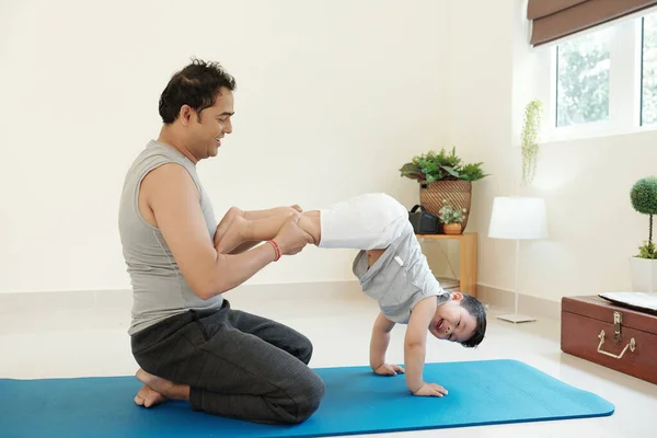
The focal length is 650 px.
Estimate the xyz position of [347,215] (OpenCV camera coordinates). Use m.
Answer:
(0.07, -0.01, 2.36)

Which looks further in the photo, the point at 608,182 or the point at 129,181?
the point at 608,182

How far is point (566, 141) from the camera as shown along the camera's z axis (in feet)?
12.6

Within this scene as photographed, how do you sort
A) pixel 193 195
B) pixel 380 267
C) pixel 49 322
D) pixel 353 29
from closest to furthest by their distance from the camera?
1. pixel 193 195
2. pixel 380 267
3. pixel 49 322
4. pixel 353 29

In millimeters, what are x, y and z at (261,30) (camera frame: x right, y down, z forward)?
(-496, -1392, 4809)

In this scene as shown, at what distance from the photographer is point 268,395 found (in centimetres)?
208

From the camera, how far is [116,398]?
2361 millimetres

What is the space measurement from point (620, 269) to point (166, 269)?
2.46 m

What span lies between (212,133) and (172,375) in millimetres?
813

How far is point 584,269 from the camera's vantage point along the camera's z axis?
371cm

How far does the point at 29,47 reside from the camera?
14.4 feet

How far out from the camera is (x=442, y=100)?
523 cm

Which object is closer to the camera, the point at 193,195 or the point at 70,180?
the point at 193,195

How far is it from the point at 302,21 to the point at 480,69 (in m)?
1.36

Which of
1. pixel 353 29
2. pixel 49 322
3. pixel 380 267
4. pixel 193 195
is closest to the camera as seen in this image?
pixel 193 195

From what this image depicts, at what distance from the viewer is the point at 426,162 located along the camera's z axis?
462cm

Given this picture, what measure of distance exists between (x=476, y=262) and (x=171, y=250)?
3170 millimetres

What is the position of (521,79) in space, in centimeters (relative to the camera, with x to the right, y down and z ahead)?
(128, -92, 432)

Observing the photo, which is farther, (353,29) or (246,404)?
(353,29)

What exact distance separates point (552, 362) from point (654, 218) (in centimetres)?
93

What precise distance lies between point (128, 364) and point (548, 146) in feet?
8.88

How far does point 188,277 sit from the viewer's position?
197 cm

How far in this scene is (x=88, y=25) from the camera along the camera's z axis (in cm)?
448
